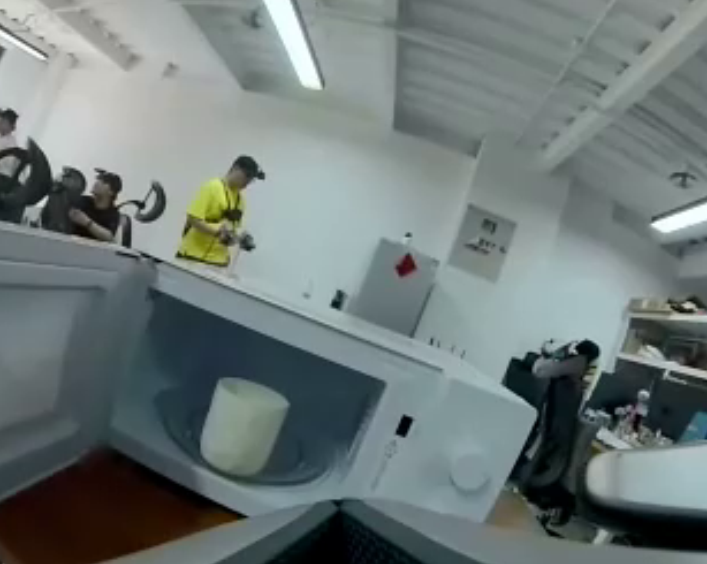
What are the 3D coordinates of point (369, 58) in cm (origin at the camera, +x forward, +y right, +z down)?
(272.9, 14.2, -189.6)

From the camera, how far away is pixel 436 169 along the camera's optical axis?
3384 millimetres

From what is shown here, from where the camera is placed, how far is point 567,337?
305.6cm

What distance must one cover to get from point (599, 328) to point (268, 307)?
3.77m

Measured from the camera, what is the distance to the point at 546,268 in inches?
122.00

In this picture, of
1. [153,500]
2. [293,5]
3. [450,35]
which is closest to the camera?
[153,500]

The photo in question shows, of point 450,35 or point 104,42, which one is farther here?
point 104,42

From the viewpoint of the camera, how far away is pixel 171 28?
113.29 inches

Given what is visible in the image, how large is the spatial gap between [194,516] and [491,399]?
33.7 centimetres

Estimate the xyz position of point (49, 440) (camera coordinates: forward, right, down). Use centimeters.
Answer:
(24.9, -29.8, 14.7)

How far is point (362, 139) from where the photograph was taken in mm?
3440

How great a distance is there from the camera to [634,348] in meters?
2.87

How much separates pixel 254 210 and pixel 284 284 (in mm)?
809

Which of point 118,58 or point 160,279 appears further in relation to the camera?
point 118,58

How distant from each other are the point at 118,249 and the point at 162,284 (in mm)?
61

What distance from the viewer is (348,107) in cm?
347.2

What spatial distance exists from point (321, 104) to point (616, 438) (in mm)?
3852

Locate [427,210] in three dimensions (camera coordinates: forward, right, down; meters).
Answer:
(3.342, 0.712, -0.700)

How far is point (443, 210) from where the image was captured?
3.34 metres

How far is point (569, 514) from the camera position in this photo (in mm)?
1526

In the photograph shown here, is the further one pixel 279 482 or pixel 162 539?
pixel 279 482

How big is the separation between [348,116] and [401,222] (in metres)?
1.25

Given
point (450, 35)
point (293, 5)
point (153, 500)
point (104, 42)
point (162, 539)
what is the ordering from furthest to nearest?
point (104, 42) > point (450, 35) > point (293, 5) > point (153, 500) > point (162, 539)
